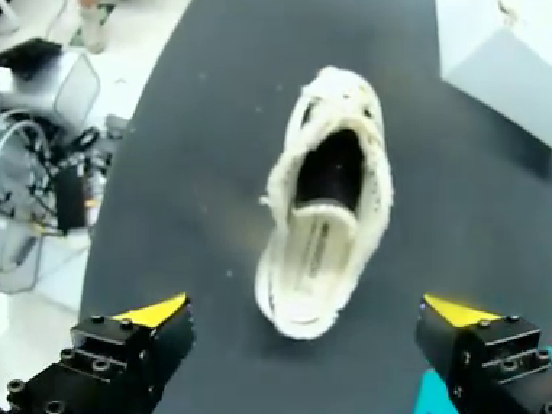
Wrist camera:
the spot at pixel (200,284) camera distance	27.9 cm
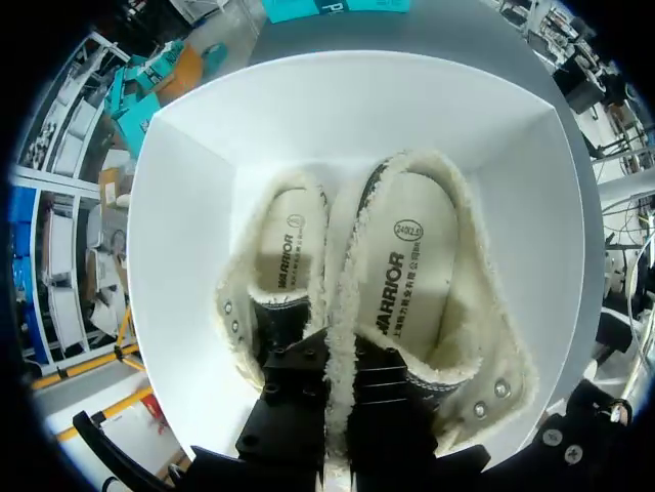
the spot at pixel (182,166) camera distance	14.5 cm
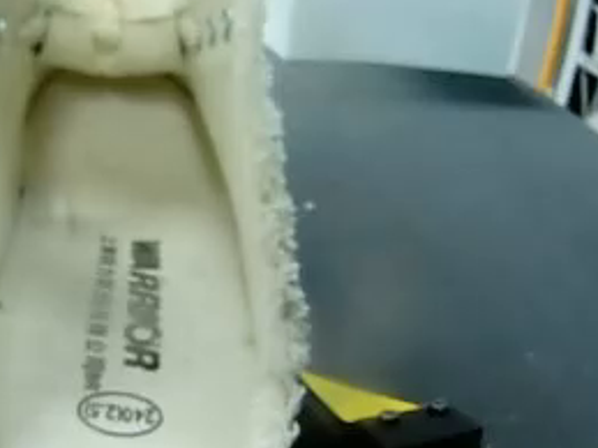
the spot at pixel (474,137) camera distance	32.9 cm
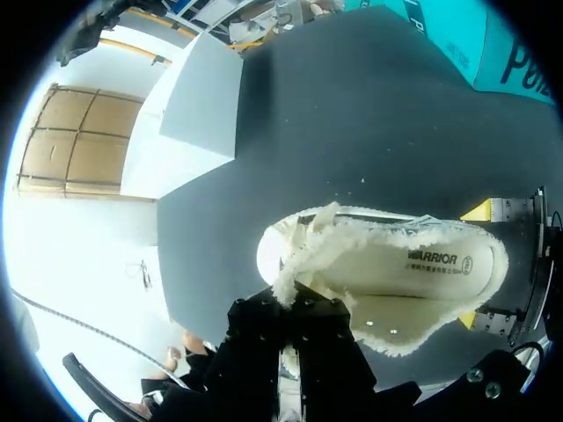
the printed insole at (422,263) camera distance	13.2 cm
